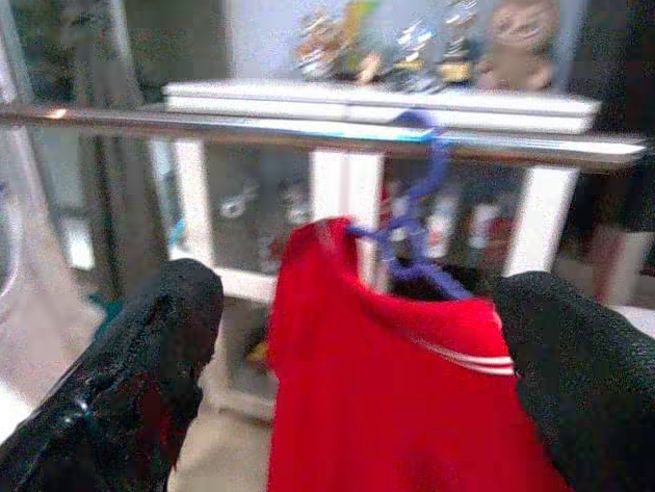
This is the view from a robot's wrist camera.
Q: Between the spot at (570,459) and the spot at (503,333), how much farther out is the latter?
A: Estimated 1.0 inches.
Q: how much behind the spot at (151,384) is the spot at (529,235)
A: Around 24.3 inches, I think.
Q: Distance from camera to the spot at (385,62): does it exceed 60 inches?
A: No.
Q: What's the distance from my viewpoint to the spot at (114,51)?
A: It's roughly 41.6 inches from the lens.
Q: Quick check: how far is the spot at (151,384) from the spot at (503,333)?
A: It comes to 3.1 inches.
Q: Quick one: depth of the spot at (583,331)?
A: I'd say 2.9 inches.
